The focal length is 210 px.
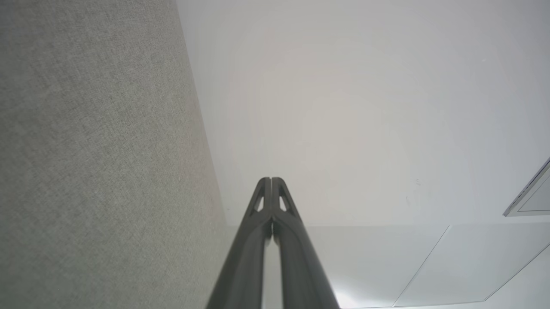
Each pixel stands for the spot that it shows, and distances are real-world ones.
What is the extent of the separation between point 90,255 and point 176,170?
13.4cm

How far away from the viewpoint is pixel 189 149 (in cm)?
31.5

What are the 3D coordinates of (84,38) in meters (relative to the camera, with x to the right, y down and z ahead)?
(-0.135, -0.077, 0.143)

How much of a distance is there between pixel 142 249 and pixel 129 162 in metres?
0.088

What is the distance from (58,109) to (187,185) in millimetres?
195

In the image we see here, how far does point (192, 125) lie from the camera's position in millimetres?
335

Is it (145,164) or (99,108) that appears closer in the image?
(99,108)

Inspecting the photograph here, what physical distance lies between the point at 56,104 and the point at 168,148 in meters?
0.131

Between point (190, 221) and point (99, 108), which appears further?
point (190, 221)

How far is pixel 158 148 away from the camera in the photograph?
0.231m

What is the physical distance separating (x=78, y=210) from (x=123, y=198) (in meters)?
0.041

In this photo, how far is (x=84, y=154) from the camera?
0.142 meters

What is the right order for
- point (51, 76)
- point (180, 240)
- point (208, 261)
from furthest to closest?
point (208, 261)
point (180, 240)
point (51, 76)

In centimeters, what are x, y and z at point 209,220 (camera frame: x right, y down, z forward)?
(-12.3, 14.2, 40.1)

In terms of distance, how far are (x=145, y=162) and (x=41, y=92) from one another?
4.10 inches

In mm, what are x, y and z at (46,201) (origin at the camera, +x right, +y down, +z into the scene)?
(-135, 33, 117)

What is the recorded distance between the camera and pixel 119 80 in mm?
177

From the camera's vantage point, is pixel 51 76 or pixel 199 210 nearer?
pixel 51 76

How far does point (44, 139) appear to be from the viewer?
117mm

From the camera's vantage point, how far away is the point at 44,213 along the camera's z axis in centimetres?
11.5

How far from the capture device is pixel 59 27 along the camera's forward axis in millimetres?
125

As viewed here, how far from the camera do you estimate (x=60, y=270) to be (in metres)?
0.123

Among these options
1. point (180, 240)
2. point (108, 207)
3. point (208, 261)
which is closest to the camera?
point (108, 207)
